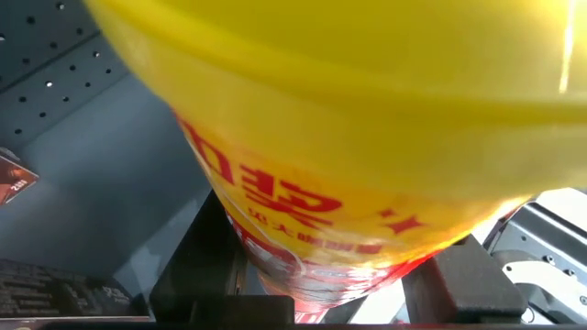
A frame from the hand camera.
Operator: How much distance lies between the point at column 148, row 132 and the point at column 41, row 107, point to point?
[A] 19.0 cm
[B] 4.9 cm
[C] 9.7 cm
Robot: C
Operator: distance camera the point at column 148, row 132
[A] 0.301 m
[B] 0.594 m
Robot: A
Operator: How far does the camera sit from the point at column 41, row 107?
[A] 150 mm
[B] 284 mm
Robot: B
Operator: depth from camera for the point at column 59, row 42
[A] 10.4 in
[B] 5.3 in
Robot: A
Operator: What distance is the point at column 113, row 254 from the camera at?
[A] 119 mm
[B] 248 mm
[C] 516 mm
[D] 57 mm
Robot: B
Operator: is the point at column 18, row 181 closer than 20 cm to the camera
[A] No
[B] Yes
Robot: A
